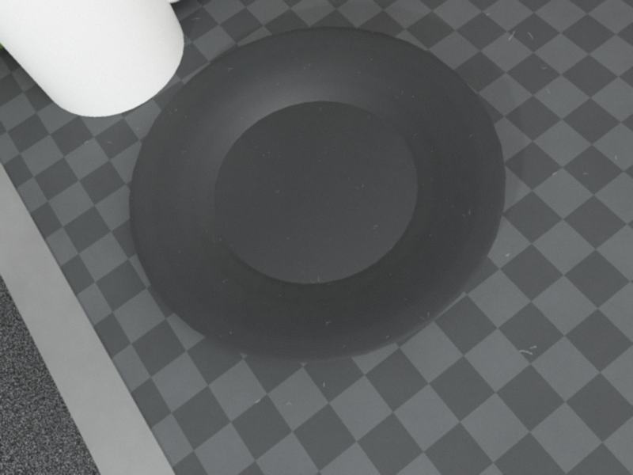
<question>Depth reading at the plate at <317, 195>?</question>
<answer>Somewhere near 28 cm.</answer>
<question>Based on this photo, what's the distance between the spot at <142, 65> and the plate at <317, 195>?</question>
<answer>roughly 12 cm</answer>
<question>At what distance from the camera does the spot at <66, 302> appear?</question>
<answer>Around 117 cm.</answer>
